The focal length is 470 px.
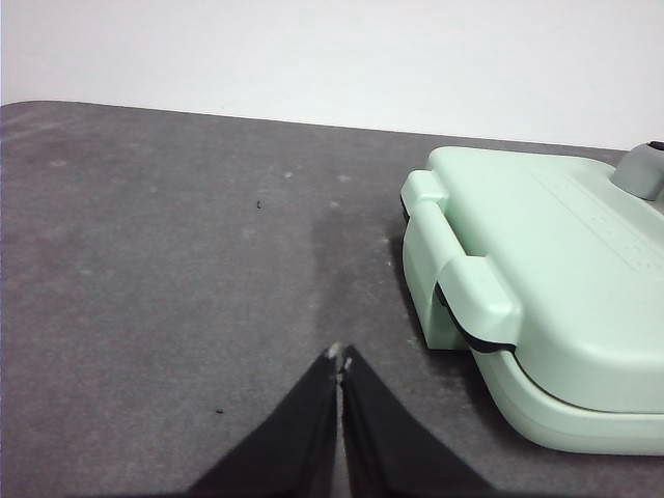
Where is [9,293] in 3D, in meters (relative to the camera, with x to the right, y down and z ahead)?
(-0.214, 0.028, 0.307)

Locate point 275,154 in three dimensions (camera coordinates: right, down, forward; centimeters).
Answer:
(-7.8, -11.7, 57.5)

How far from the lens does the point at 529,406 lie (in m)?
0.220

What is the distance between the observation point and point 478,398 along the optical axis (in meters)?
0.273

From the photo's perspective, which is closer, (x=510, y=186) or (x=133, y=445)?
(x=133, y=445)

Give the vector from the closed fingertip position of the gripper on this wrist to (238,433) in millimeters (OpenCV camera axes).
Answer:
(-52, 63, 114)

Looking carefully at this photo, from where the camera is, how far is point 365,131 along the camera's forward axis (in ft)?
2.249

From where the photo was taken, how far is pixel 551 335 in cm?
20.9

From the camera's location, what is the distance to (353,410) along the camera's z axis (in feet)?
0.306

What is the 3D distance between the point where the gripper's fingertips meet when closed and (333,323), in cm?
19.5

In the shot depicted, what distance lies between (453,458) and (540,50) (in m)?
0.731

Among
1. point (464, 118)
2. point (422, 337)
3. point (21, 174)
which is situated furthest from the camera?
point (464, 118)

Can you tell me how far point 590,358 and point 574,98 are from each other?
635 mm

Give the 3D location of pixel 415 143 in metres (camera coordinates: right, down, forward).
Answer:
(0.106, -0.148, 0.660)

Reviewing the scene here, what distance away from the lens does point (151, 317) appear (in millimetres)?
302

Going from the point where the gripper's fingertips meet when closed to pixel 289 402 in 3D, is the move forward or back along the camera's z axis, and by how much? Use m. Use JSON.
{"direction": "back", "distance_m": 0.032}

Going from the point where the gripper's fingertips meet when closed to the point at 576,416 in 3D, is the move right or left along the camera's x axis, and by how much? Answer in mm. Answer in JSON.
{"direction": "right", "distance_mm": 105}

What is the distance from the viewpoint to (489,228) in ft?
0.908

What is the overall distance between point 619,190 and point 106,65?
629 mm

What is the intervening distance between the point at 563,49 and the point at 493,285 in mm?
586

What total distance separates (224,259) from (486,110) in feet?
1.693

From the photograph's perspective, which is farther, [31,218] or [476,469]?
[31,218]

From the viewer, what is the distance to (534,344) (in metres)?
0.215

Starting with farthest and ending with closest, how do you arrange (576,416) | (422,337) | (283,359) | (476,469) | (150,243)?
1. (150,243)
2. (422,337)
3. (283,359)
4. (476,469)
5. (576,416)

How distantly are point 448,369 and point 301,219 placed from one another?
0.676 ft

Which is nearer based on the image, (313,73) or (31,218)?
(31,218)

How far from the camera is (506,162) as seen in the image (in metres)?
0.373
